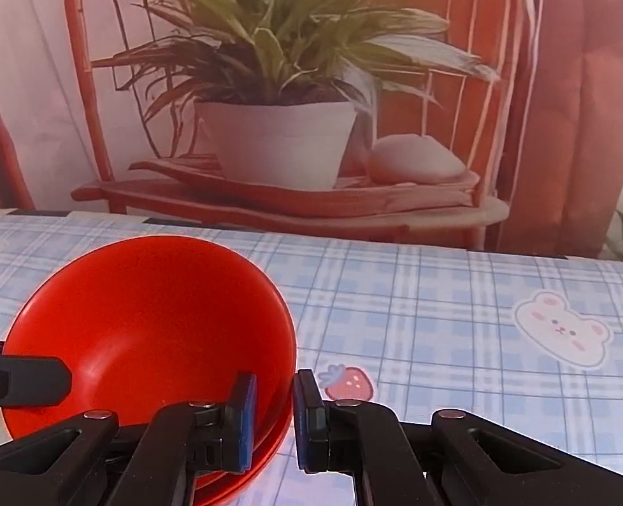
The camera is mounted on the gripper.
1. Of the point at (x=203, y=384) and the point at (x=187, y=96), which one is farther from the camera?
the point at (x=187, y=96)
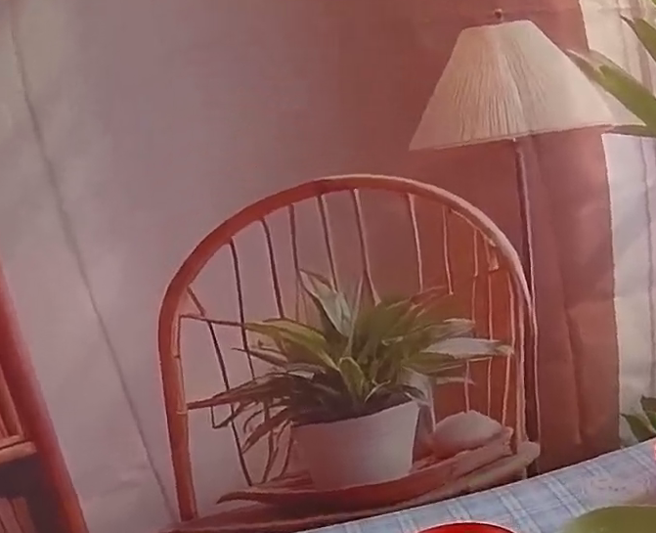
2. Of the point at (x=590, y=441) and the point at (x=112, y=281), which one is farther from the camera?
the point at (x=590, y=441)
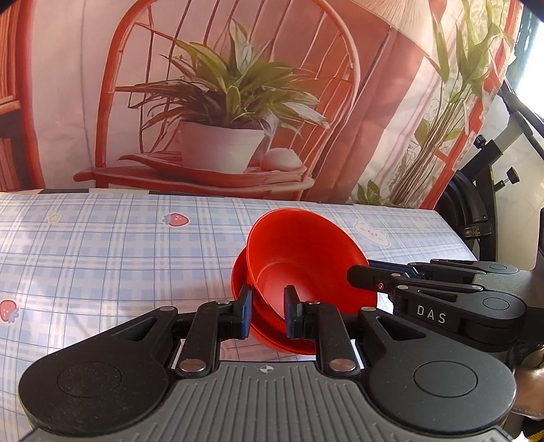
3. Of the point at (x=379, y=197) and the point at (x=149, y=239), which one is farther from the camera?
the point at (x=379, y=197)
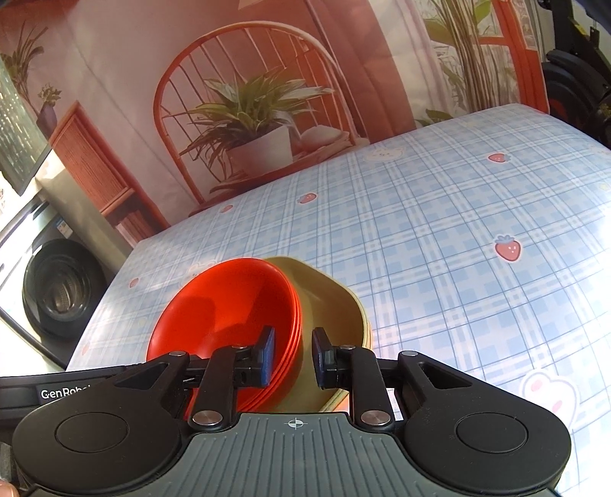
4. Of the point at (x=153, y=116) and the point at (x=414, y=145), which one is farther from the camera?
the point at (x=153, y=116)
